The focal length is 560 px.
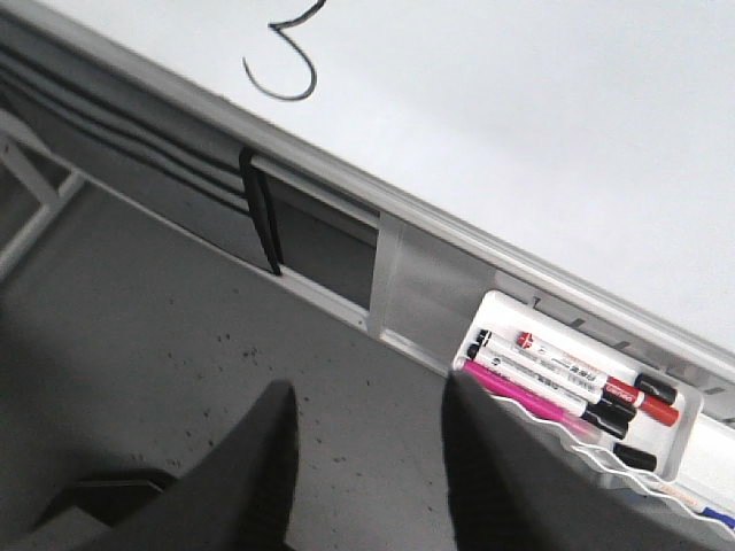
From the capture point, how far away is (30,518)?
103.8cm

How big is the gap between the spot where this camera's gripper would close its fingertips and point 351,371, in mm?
1071

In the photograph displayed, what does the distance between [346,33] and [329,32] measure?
0.038 ft

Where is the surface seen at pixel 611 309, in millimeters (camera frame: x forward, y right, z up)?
(358, 151, -29)

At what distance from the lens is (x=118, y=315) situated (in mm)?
1203

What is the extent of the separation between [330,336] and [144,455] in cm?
42.2

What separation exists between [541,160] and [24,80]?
0.568 m

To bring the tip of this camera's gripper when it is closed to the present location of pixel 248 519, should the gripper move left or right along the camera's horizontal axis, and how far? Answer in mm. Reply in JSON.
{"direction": "left", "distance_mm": 17}

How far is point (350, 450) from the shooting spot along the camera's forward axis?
1.106 m

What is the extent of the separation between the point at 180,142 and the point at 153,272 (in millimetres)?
764

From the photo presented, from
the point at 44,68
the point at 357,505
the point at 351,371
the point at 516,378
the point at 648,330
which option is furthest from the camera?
the point at 351,371

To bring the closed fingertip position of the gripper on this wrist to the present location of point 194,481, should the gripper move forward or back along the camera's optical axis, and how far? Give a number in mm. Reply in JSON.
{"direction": "back", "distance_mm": 40}

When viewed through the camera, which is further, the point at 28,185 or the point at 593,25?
the point at 28,185

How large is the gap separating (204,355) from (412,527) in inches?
21.00

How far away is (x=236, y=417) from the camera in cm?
112.6

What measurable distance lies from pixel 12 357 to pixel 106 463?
30.7cm

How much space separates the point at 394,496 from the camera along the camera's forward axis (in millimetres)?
1075

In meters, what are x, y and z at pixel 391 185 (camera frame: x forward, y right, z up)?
(0.379, 0.013, 0.053)

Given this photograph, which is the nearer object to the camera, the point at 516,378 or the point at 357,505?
the point at 516,378

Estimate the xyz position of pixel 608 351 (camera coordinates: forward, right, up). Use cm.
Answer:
(48.8, 20.3, -7.6)

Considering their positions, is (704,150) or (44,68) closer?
(704,150)

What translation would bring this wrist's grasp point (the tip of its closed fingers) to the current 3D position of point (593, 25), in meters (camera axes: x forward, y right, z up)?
(0.171, 0.111, 0.152)

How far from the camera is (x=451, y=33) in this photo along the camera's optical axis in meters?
0.317

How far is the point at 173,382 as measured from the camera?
3.775ft

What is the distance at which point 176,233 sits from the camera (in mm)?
1274

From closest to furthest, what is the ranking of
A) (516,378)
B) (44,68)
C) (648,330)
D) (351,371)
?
(648,330) < (516,378) < (44,68) < (351,371)

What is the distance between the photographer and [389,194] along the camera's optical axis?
0.382m
